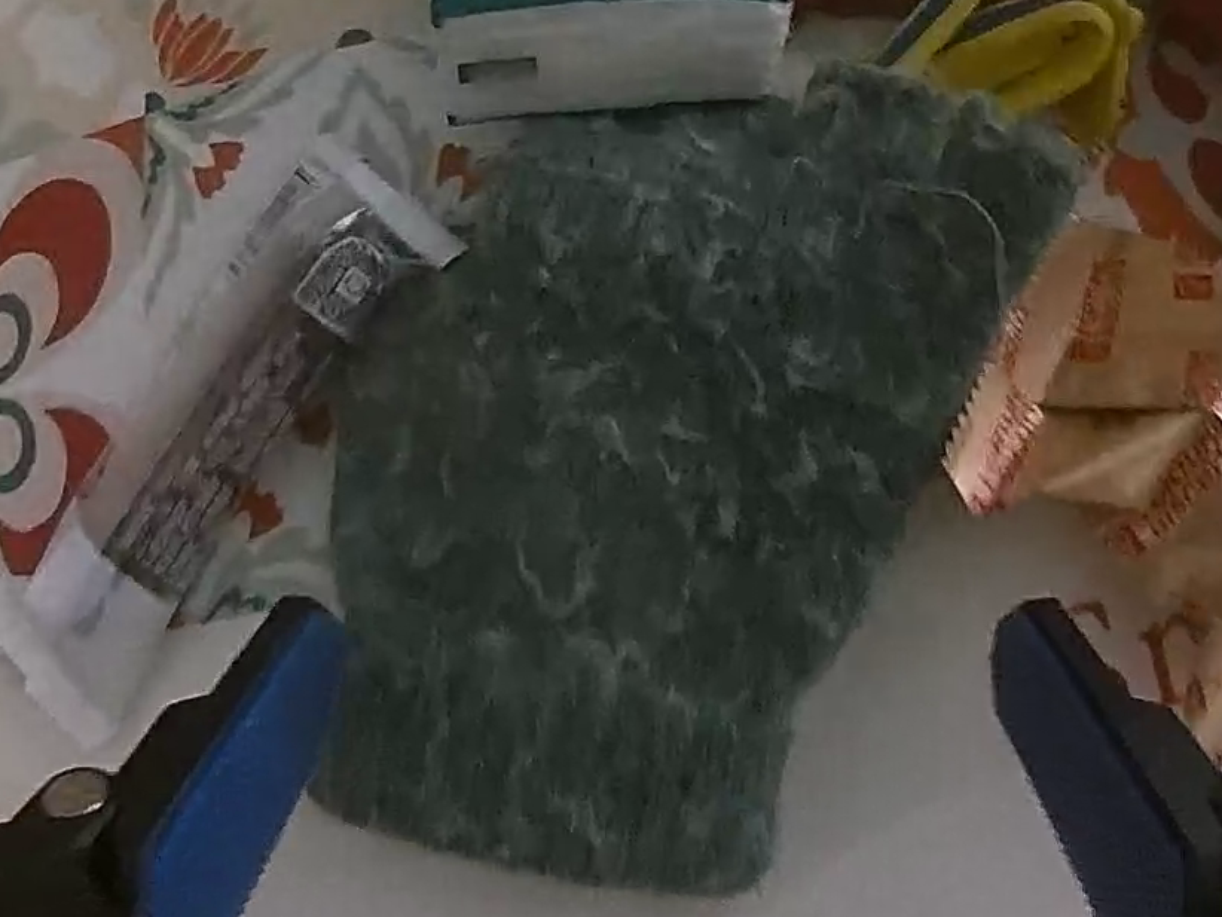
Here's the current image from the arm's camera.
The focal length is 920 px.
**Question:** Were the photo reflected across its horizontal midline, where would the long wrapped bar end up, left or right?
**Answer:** left

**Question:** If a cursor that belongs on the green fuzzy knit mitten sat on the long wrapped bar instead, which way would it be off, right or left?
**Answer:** left

